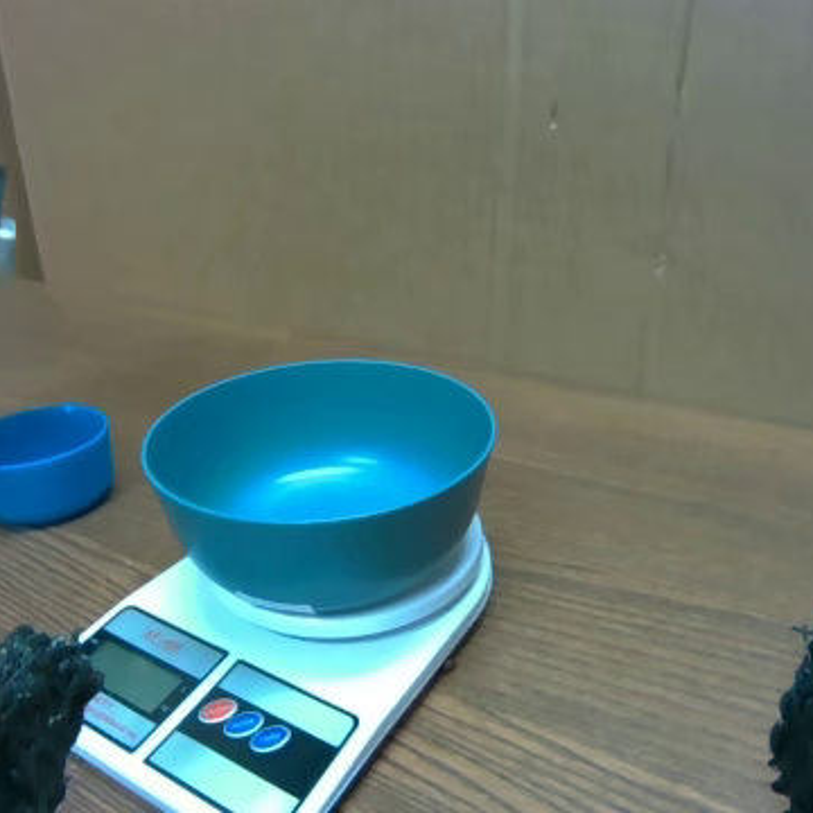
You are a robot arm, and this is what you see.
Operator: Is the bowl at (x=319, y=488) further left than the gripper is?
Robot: yes
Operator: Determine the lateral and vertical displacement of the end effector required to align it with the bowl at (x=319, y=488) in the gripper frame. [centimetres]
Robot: left by 7.2 centimetres; down by 14.8 centimetres
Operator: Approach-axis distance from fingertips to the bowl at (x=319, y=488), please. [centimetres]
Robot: 29.0 centimetres
